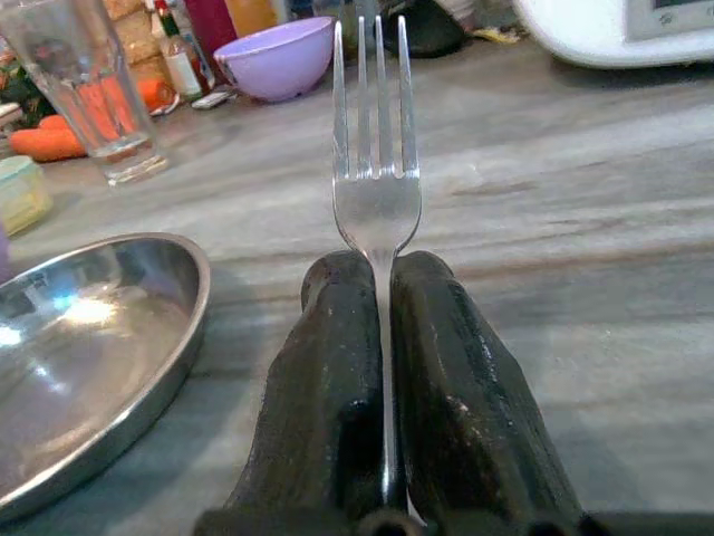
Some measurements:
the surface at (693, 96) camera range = 0.259 meters.
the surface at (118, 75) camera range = 0.369 meters.
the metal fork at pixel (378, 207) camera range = 0.117 meters.
